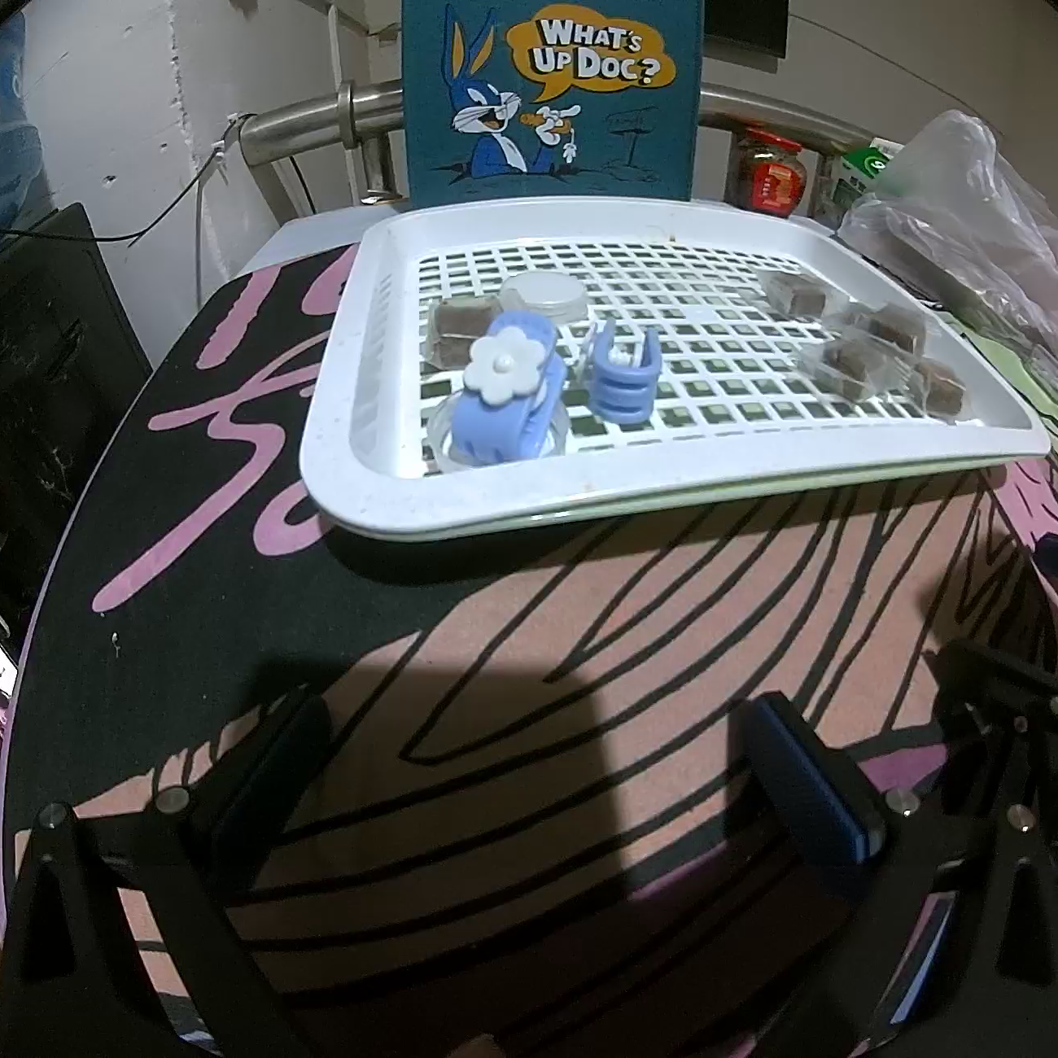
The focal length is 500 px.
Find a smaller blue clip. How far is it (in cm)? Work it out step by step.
Position in the image: (622, 391)
Endpoints: (589, 368), (658, 381)
Size in the image = sqrt((658 - 589)^2 + (381 - 368)^2) = 70 px
Physical size: about 2.2 cm
Depth = focal length * physical size / size in the image = 500 * 2.2 / 70 = 15.7 cm
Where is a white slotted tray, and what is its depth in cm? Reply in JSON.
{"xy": [413, 262], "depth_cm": 25.0}
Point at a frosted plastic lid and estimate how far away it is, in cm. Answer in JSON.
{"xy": [553, 295], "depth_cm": 19.2}
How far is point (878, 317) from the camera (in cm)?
16.7
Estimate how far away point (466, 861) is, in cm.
9.3
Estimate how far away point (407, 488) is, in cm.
10.8
